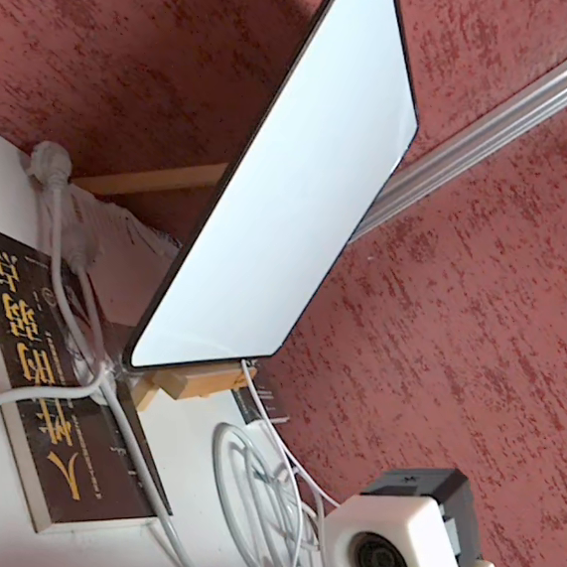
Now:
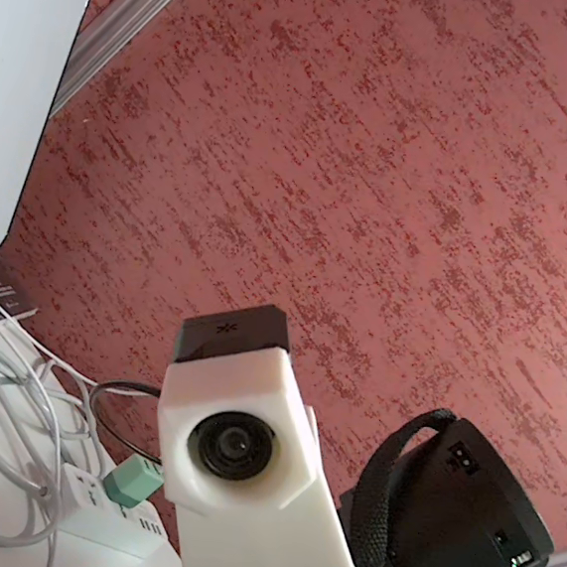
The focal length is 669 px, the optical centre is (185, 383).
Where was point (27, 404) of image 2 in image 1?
[270, 503]
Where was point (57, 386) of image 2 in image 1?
[296, 493]
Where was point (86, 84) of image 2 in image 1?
[378, 227]
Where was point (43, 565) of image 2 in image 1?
out of view
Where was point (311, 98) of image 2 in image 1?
out of view
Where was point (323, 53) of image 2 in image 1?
out of view
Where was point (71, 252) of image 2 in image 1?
[332, 373]
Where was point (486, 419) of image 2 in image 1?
out of view
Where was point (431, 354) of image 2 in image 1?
out of view
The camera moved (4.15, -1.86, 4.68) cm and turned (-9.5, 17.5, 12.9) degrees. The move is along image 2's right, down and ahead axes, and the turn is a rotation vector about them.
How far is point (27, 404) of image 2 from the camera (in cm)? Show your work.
Match in image 1: (270, 503)
Lens distortion: small, but non-square pixels can throw off triangulation
Depth ≈ 67.4 cm
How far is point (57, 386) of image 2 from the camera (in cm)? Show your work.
Match in image 1: (296, 493)
Lens distortion: small, but non-square pixels can throw off triangulation
Depth ≈ 76.8 cm
